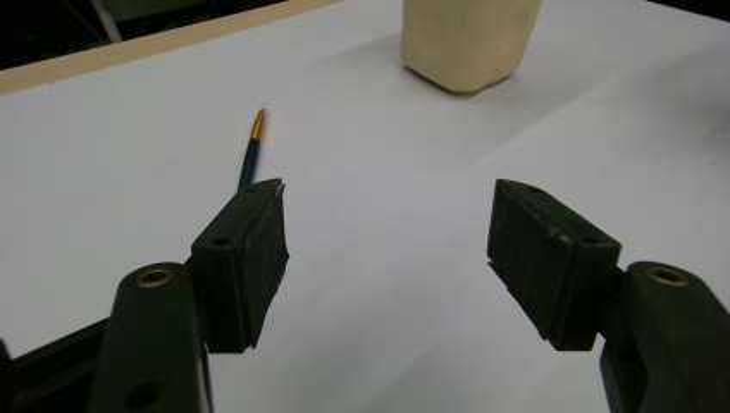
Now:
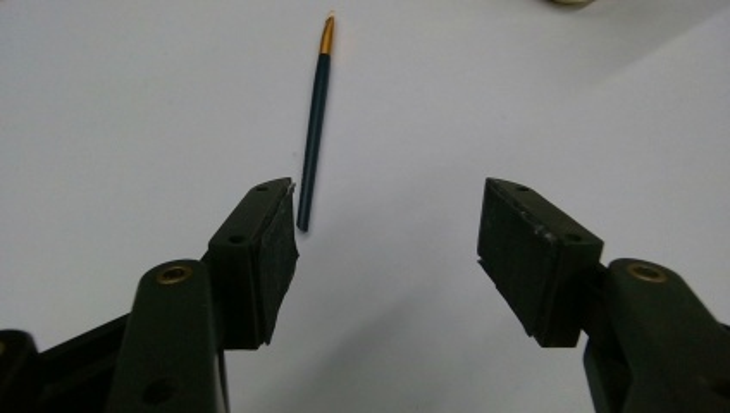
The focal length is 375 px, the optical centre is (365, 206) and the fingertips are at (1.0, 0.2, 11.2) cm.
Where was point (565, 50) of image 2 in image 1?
[462, 128]
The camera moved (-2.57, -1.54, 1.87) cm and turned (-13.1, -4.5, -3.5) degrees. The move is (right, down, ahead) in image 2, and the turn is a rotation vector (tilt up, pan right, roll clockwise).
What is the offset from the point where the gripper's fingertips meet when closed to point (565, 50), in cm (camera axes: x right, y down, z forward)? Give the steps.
Same point in image 1: (462, 128)
Lens distortion: small
Without the rotation = (462, 128) rotated by (13.1, 4.5, 3.5) degrees = (511, 37)
Parallax in x = 511 - 565 = -54 px
Pixels from centre = 511 - 365 = 146 px
Depth = (focal length * move right - pixels from centre * move ahead) / parallax = (375 * (-2.57) - 146 * 1.87) / (-54) = (-963.75 - 273.02) / (-54) = -1236.77 / (-54) = 22.9 cm
Right of the camera: about 12.3 cm
Down from the camera: about -9.7 cm
Offset = (right, down, depth) - fingertips = (12.3, -9.7, 22.9) - (1.0, 0.2, 11.2) = (11.3, -9.9, 11.7) cm
Would the fingertips close on that exact spot? no
